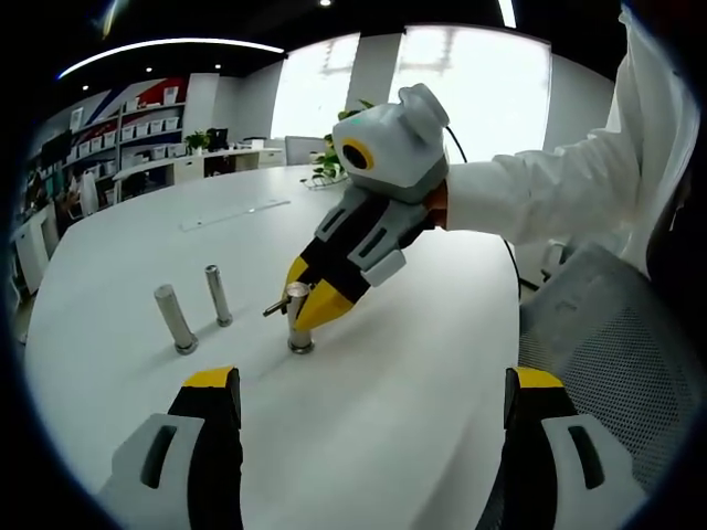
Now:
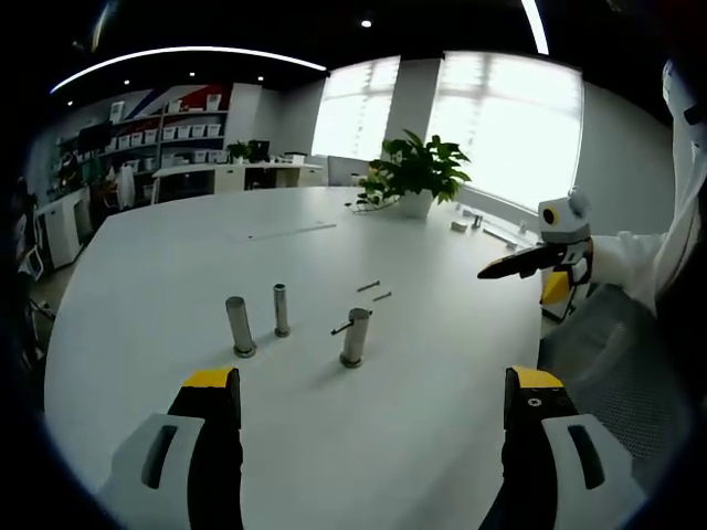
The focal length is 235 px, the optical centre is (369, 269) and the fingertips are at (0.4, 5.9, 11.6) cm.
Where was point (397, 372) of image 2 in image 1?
[355, 355]
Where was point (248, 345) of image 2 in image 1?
[187, 339]
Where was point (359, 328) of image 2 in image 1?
[300, 307]
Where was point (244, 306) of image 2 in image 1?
[174, 295]
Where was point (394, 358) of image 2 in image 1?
[352, 338]
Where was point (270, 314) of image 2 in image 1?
[208, 301]
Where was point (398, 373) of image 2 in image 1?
[356, 356]
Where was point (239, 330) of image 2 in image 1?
[173, 323]
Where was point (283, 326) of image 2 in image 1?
[223, 314]
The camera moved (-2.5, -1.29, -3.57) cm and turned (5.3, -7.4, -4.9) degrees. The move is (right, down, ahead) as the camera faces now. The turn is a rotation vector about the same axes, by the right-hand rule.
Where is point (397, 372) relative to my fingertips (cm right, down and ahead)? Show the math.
In image 1: (355, 355)
Lens distortion: too large to triangulate
Estimated depth ≈ 23.4 cm
Right of the camera ≈ 3.0 cm
Down from the camera ≈ 11.1 cm
Offset = (right, down, depth) - fingertips = (3.0, 11.1, 23.4) - (0.4, 5.9, 11.6) = (2.6, 5.2, 11.8) cm
If I closed now, would that point be between the fingertips? no
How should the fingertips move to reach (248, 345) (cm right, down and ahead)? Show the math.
In image 1: (187, 339)
Lens distortion: too large to triangulate
Estimated depth ≈ 21.0 cm
Right of the camera ≈ -12.6 cm
Down from the camera ≈ 7.8 cm
Offset = (right, down, depth) - fingertips = (-12.6, 7.8, 21.0) - (0.4, 5.9, 11.6) = (-13.0, 1.9, 9.4) cm
If I closed now, would that point be between the fingertips? no
